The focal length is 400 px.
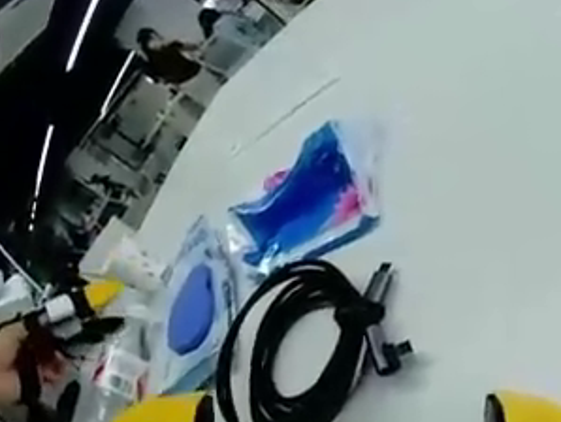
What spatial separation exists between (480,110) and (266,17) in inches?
143.55

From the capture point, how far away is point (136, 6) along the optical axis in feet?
16.30

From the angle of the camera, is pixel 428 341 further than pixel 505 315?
Yes

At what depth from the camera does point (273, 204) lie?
1.004ft

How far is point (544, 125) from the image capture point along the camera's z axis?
0.16 meters

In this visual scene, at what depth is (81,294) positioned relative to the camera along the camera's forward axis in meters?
0.40

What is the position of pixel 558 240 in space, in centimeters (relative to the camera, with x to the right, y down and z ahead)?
(10.9, 1.1, 13.0)

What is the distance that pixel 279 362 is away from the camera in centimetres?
23.5

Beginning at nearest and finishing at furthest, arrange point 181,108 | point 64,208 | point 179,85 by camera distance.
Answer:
1. point 179,85
2. point 181,108
3. point 64,208

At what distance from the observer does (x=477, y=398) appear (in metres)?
0.12

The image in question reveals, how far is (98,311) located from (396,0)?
52.2cm

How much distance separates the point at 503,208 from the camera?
0.531ft

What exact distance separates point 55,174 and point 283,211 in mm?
5866

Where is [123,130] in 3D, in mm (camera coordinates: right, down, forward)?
(-2248, -1123, 5254)

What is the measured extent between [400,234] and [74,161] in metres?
5.88

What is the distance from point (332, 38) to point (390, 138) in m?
0.37

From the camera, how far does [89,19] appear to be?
14.707 feet

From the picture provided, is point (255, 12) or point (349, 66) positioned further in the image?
point (255, 12)

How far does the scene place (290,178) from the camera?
29.0 cm

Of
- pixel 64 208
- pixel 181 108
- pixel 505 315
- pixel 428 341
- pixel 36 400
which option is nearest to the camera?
pixel 505 315

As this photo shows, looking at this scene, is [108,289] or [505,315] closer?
[505,315]

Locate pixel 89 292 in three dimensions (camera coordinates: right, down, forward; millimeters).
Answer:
(-218, 89, 406)

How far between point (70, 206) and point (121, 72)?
79.28 inches
